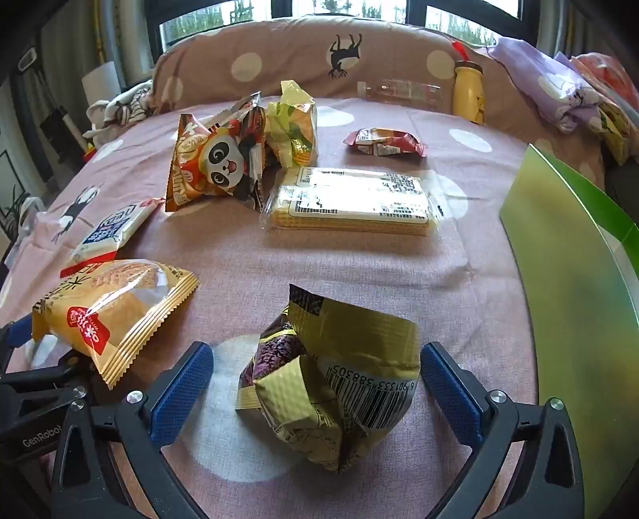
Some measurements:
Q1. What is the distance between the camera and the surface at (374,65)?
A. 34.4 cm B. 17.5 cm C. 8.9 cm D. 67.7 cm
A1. A.

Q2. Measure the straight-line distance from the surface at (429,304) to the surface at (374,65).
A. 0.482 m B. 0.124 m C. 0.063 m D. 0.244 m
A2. A.

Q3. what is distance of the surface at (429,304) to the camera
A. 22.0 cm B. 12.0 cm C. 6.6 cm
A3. B.

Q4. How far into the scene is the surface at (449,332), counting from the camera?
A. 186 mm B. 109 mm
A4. B.

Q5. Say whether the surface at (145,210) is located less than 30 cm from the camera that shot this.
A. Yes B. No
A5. A.

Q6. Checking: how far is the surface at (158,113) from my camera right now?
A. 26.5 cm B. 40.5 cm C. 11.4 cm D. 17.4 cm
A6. B.

